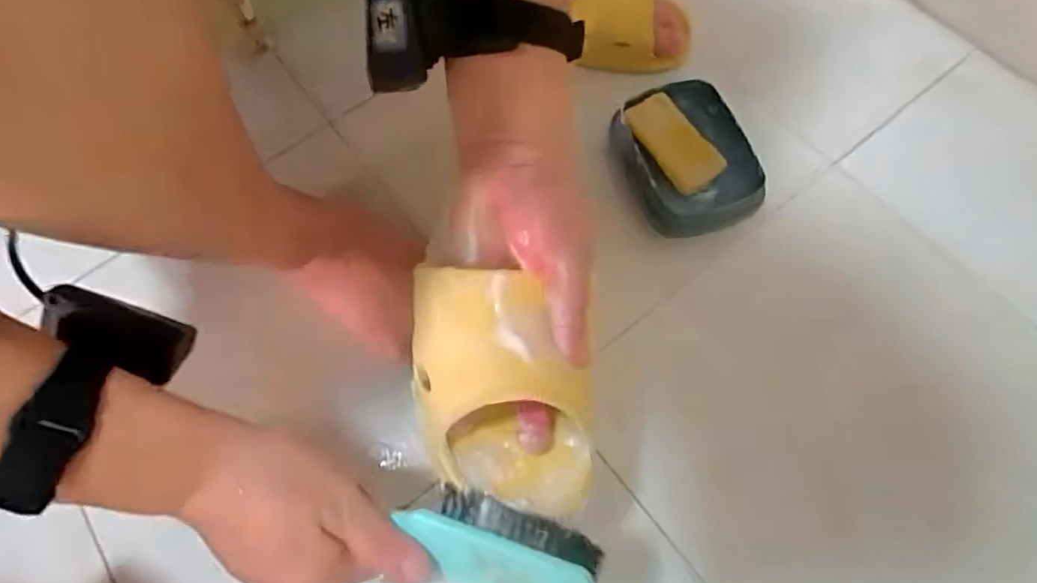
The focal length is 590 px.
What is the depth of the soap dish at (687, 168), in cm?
51.0
